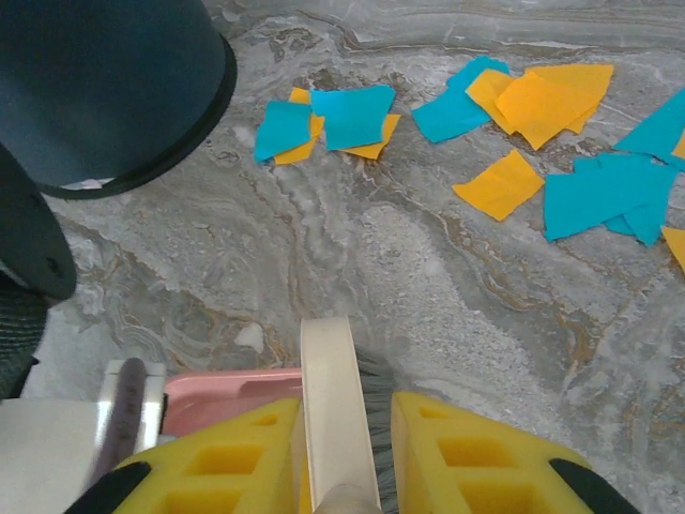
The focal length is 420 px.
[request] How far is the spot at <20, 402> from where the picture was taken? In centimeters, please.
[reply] 15.1 cm
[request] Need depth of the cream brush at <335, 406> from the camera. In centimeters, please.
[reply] 10.3 cm
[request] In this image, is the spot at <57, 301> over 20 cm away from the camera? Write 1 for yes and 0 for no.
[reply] 0
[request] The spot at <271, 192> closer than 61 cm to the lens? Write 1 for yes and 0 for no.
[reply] 1
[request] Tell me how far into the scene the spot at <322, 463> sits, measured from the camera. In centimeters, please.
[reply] 9.6 cm
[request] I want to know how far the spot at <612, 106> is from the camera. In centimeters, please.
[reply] 30.0 cm
